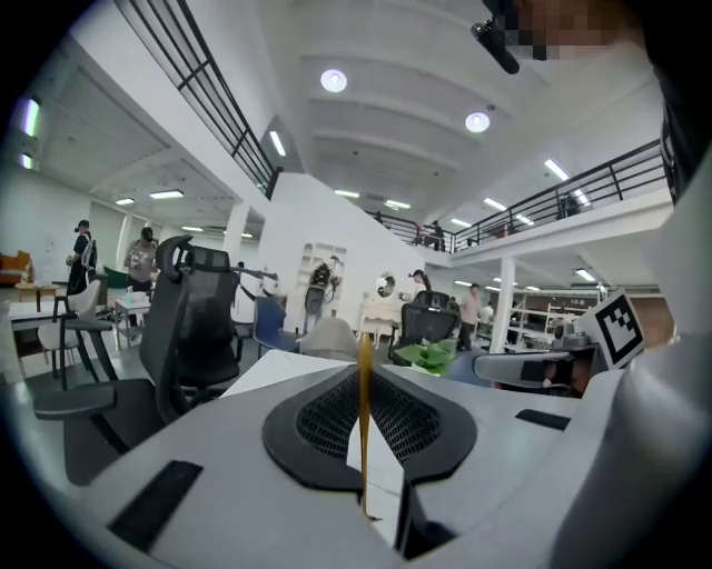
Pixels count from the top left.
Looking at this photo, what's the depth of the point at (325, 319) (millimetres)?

1310

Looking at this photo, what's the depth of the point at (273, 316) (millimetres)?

1590

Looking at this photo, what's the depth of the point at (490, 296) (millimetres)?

6580

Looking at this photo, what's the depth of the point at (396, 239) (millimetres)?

3828

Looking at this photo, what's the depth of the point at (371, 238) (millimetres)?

3701

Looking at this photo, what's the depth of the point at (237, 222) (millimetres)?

2584

